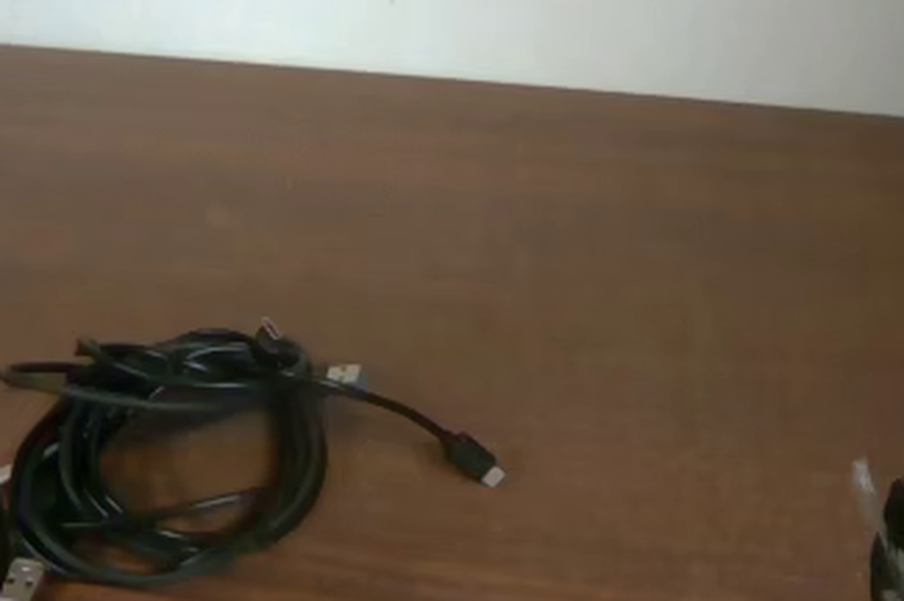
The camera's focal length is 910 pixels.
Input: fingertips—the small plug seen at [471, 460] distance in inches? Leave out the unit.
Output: 9.2
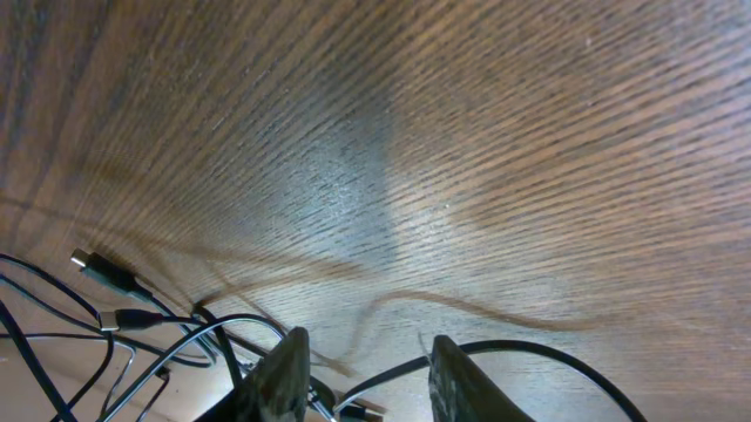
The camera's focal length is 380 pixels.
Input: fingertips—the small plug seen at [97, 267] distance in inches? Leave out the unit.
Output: 6.0
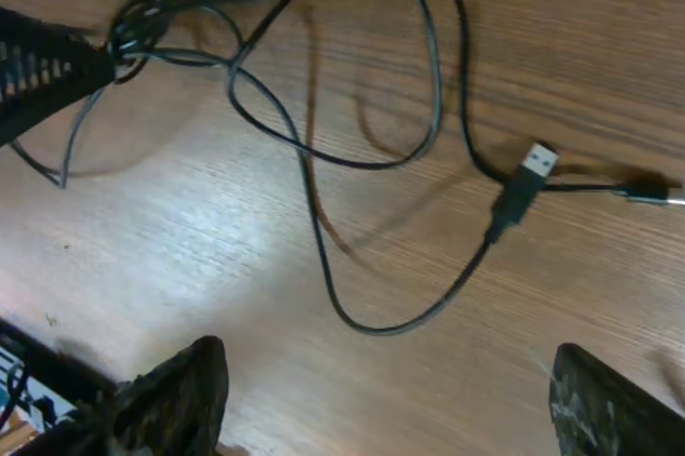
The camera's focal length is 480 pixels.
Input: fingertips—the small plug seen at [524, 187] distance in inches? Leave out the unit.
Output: 5.6
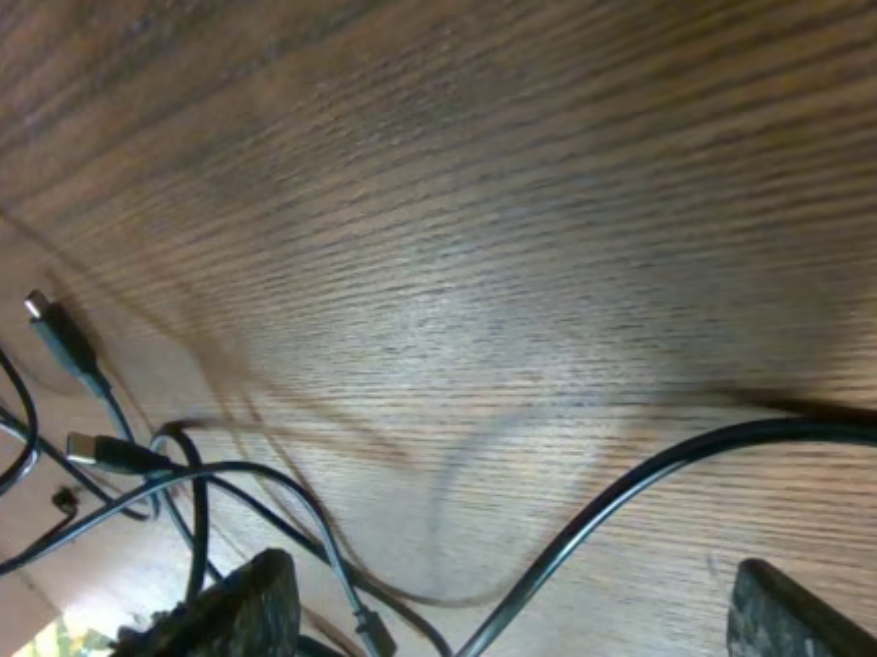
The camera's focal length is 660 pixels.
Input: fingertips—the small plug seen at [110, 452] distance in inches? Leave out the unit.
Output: 6.2
